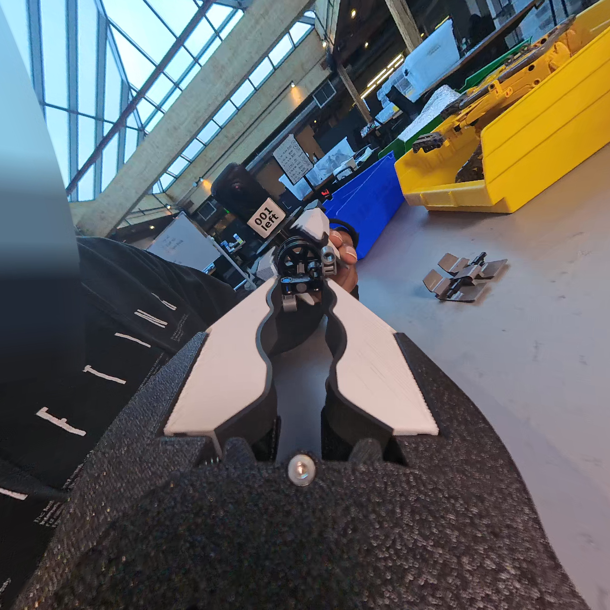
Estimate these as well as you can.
Looking at the blue bin located at column 366, row 201 and the surface at column 339, row 4, the camera sits closer to the blue bin located at column 366, row 201.
Measured from the camera, the yellow bin located at column 515, row 155 is 26.2 centimetres away.
Relative to the camera, the surface at column 132, row 504 sits at a depth of 4.9 centimetres.
Checking the surface at column 512, row 232 against the surface at column 300, row 561, the one with less depth is the surface at column 300, row 561.
